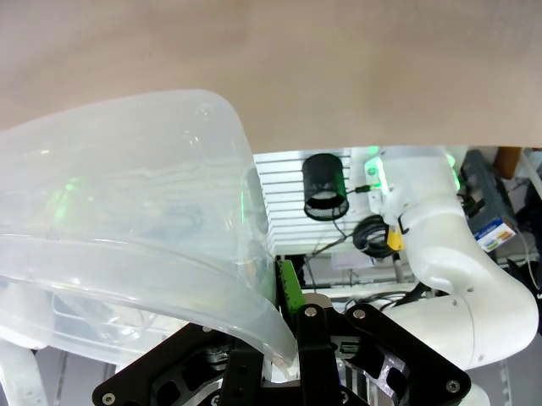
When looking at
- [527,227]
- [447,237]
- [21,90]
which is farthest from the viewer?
[527,227]

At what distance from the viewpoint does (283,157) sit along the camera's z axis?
1.872ft

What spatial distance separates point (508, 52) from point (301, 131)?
0.868 ft

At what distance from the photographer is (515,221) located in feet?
4.103

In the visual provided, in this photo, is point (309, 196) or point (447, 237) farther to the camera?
point (309, 196)

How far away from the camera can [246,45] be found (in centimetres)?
26.1

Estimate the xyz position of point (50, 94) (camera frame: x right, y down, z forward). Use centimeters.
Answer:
(-27.0, -14.1, 28.7)

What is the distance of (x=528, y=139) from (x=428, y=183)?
0.180 metres

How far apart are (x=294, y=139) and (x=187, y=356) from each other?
300mm

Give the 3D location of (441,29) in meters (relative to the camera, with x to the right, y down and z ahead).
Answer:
(0.165, -0.175, 0.229)

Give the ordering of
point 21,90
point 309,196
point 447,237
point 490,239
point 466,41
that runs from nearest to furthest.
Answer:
point 466,41
point 21,90
point 447,237
point 309,196
point 490,239

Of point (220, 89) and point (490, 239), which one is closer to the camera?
point (220, 89)

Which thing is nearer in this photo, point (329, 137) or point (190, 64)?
point (190, 64)

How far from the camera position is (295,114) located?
32.5cm

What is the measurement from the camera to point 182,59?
0.271 metres

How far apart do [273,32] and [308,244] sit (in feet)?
2.000

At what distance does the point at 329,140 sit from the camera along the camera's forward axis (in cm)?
35.3

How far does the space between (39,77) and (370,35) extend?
14.56 inches

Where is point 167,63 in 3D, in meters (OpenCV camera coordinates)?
(-0.105, -0.148, 0.273)

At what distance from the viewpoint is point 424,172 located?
0.456 m

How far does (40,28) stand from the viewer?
21.7 cm

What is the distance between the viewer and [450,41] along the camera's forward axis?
23.7cm

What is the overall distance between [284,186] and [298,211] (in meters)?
0.089
